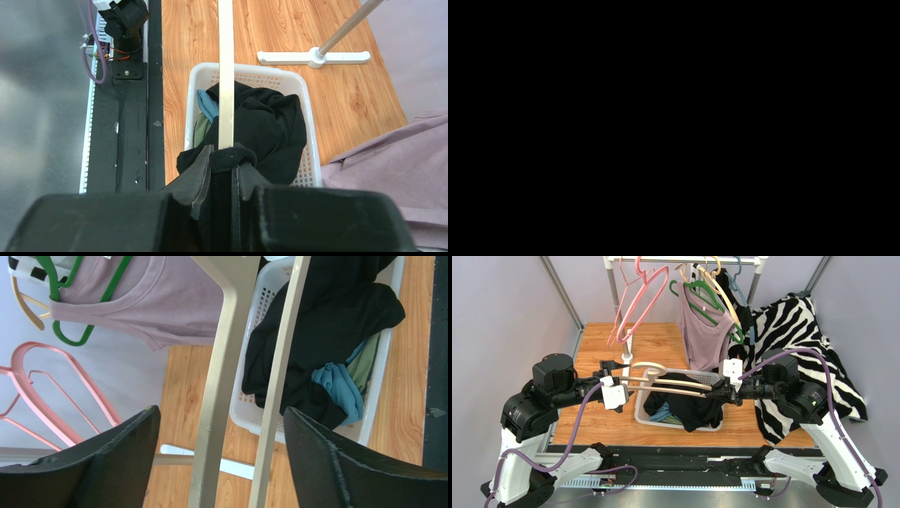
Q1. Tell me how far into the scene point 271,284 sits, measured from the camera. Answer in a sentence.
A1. The depth of point 271,284 is 56.1 centimetres.

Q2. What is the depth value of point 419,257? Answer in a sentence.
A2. The distance between the lens and point 419,257 is 46.0 centimetres.

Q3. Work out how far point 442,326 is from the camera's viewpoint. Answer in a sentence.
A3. The camera is separated from point 442,326 by 43.3 centimetres.

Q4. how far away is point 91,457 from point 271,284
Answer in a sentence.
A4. Measured point to point, point 271,284 and point 91,457 are 55.6 centimetres apart.

